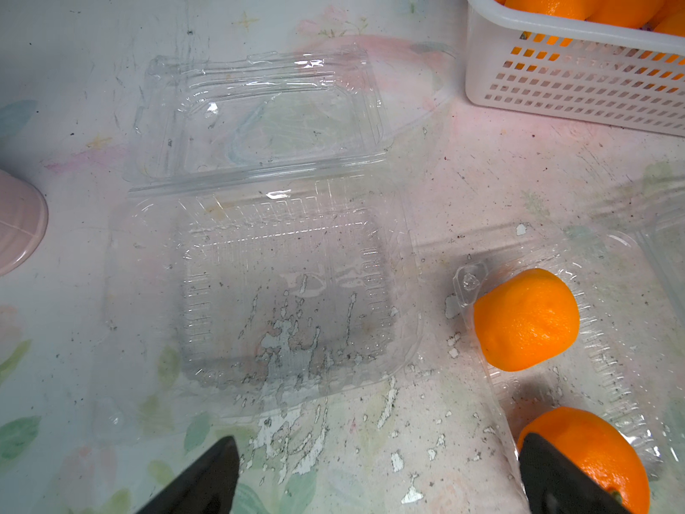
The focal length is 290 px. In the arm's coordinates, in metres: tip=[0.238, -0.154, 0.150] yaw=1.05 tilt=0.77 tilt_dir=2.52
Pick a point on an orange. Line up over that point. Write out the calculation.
Orange: pixel (527, 316)
Spot straight below the gripper: (364, 395)
Offset right in the image ≈ 0.103 m
Offset up in the image ≈ 0.049 m
Image right, in the arm's axes = (cos(yaw), sin(yaw)) = (cos(1.05), sin(1.05)) = (0.498, 0.867)
Image up, in the arm's axes = (-sin(yaw), cos(yaw)) = (-0.867, 0.498)
Move = offset right · image right + offset up · image up = 0.103 · (0.498, 0.867) + 0.049 · (-0.867, 0.498) = (0.009, 0.114) m
Target = tip + move = (0.238, -0.154) + (0.009, 0.114) = (0.247, -0.040) m
Length of the move = √(0.009² + 0.114²) = 0.114 m
Lined up before the move (within 0.02 m)? 0.114 ≥ 0.02, so no
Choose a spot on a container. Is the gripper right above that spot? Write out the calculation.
Container: pixel (261, 272)
Spot straight below the gripper: (364, 395)
Offset right in the image ≈ -0.091 m
Offset up in the image ≈ 0.096 m
Image right, in the arm's axes = (cos(yaw), sin(yaw)) = (cos(1.05), sin(1.05)) = (0.498, 0.867)
Image up, in the arm's axes = (-sin(yaw), cos(yaw)) = (-0.867, 0.498)
Move = offset right · image right + offset up · image up = -0.091 · (0.498, 0.867) + 0.096 · (-0.867, 0.498) = (-0.129, -0.031) m
Target = tip + move = (0.238, -0.154) + (-0.129, -0.031) = (0.109, -0.185) m
Length of the move = √((-0.129)² + (-0.031)²) = 0.133 m
Lined up (within 0.02 m)? 0.133 ≥ 0.02, so no
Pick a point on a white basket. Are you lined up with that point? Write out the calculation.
White basket: pixel (547, 65)
Spot straight below the gripper: (364, 395)
Offset right in the image ≈ 0.152 m
Offset up in the image ≈ 0.252 m
Image right, in the arm's axes = (cos(yaw), sin(yaw)) = (cos(1.05), sin(1.05)) = (0.498, 0.867)
Image up, in the arm's axes = (-sin(yaw), cos(yaw)) = (-0.867, 0.498)
Move = offset right · image right + offset up · image up = 0.152 · (0.498, 0.867) + 0.252 · (-0.867, 0.498) = (-0.143, 0.257) m
Target = tip + move = (0.238, -0.154) + (-0.143, 0.257) = (0.095, 0.103) m
Length of the move = √((-0.143)² + 0.257²) = 0.294 m
Lined up (within 0.02 m)? 0.294 ≥ 0.02, so no
